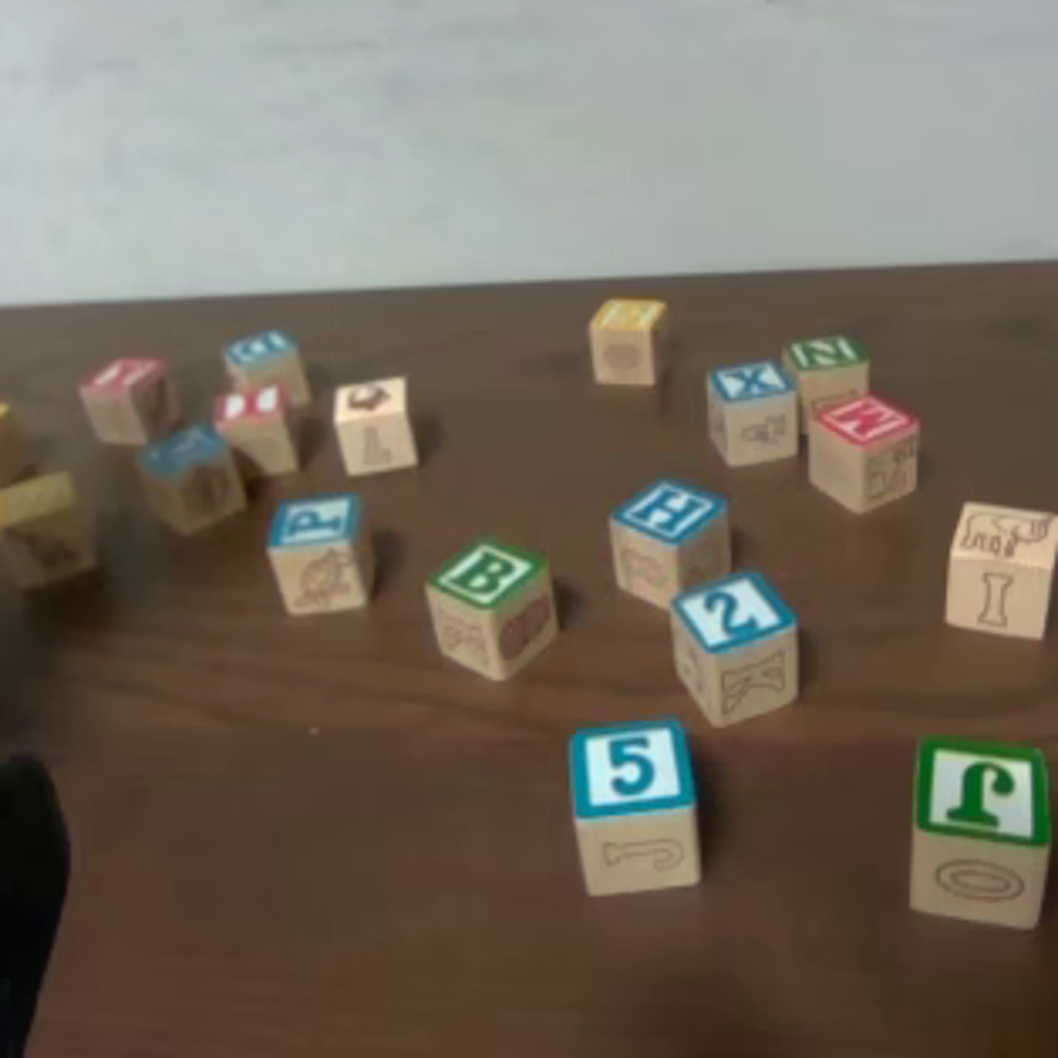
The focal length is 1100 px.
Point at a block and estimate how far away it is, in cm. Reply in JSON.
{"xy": [982, 827], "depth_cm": 25.0}
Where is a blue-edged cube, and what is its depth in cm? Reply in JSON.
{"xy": [675, 520], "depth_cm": 36.2}
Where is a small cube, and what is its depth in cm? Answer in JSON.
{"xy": [1002, 554], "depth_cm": 33.1}
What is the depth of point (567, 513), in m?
0.43
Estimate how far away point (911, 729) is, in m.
0.32
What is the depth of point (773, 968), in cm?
25.8
